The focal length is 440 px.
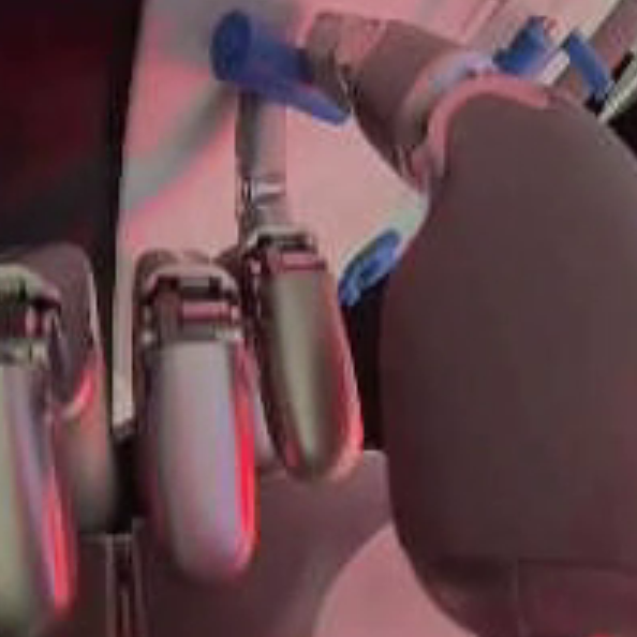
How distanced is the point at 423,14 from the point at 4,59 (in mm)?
134

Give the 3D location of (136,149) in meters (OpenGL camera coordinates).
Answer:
(-0.051, 0.036, -0.110)

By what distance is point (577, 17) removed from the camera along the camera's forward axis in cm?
23.5

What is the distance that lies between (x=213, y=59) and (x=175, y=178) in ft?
0.14

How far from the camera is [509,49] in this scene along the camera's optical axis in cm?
15.9

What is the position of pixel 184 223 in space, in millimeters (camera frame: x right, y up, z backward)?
(-50, 27, -156)

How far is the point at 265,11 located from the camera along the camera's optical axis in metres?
0.10

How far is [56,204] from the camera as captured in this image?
11.1 centimetres

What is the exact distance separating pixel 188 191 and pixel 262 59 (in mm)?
56

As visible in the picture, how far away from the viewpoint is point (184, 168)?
130mm

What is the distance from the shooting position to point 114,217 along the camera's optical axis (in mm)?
132

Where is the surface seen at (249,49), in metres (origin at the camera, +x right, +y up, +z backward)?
(-0.017, 0.050, -0.092)

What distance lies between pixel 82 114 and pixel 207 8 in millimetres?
38

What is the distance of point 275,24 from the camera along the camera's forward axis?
10.3cm

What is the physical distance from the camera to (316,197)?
0.21 meters

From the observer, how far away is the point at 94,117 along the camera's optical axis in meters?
0.10
